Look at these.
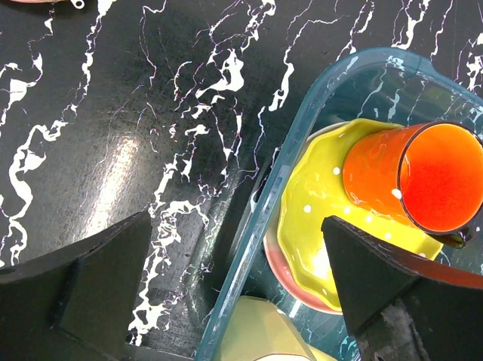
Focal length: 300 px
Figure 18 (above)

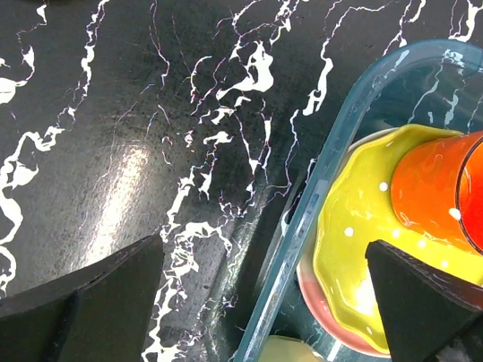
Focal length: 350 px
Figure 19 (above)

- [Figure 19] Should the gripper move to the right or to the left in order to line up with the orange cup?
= right
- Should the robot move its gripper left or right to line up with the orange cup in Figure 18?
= right
